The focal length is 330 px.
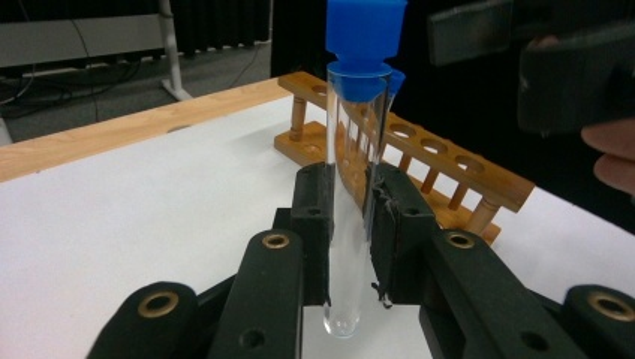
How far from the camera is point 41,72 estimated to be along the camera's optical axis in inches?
65.24

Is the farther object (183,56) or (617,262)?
(183,56)

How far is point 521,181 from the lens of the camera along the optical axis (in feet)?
0.773

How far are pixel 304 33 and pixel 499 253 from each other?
119.8cm

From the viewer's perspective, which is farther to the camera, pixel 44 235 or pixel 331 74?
pixel 44 235

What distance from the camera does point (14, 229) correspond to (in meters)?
0.247

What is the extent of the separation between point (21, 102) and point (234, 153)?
67.72 inches

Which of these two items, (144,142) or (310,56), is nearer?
(144,142)

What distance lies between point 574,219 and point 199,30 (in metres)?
2.267

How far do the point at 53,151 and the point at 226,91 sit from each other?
0.244 m

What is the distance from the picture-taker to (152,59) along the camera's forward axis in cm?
199.3

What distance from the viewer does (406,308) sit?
0.238m

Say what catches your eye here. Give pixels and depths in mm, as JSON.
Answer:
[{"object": "blue-capped tube", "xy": [352, 186], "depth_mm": 76}]

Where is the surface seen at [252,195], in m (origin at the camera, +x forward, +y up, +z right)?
(0.311, -0.014, -0.062)

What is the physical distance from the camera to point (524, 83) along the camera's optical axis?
0.083 m

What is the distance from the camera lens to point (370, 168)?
0.073 meters

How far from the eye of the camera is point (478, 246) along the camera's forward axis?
69 mm

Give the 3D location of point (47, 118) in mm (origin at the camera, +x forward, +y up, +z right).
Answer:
(1415, 270, -1187)
